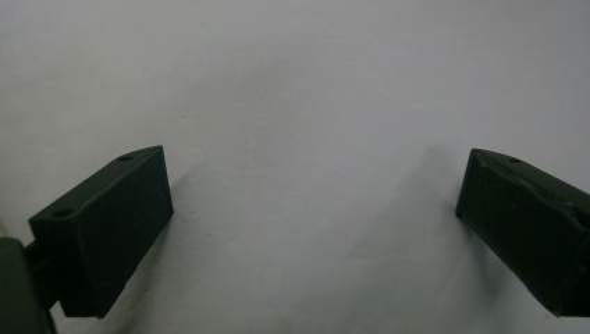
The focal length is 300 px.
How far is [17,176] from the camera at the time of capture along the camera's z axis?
0.322 ft

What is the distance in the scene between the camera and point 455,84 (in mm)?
120

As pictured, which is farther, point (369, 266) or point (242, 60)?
point (242, 60)

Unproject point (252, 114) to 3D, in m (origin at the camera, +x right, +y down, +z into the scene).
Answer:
(-0.015, -0.019, 0.111)

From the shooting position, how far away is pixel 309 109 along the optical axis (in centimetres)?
11.3

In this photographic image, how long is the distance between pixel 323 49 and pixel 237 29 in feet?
0.124

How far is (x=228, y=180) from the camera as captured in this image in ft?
0.329

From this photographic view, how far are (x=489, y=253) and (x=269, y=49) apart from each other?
10.8 cm

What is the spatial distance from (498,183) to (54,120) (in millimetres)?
141

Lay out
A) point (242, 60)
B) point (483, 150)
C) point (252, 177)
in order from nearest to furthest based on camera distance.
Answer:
point (483, 150) → point (252, 177) → point (242, 60)

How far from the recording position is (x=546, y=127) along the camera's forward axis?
0.114 metres

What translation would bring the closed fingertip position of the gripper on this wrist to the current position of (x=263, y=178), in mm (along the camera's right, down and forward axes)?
(-21, -3, -12)

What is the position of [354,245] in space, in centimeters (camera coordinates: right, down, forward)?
(1.9, 2.4, 9.2)

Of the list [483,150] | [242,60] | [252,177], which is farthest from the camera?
[242,60]

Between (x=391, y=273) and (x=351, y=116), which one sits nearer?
(x=391, y=273)

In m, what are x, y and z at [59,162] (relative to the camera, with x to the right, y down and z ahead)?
(-0.079, -0.001, 0.101)

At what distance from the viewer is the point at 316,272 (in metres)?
0.089

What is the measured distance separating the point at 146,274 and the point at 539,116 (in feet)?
0.491

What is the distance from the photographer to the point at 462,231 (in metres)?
0.096

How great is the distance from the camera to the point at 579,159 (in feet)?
0.355

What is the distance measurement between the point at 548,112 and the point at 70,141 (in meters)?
0.179

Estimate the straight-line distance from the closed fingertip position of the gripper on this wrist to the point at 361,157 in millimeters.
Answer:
18

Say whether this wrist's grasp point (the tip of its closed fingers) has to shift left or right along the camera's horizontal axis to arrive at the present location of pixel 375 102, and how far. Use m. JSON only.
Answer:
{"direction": "right", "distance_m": 0.021}

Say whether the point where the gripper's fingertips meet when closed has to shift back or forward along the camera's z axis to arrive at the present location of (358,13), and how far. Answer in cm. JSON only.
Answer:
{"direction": "forward", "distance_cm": 2.2}

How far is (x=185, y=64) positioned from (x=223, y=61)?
1.5cm

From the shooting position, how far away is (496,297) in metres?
0.087

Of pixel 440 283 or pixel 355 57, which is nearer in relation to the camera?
pixel 440 283
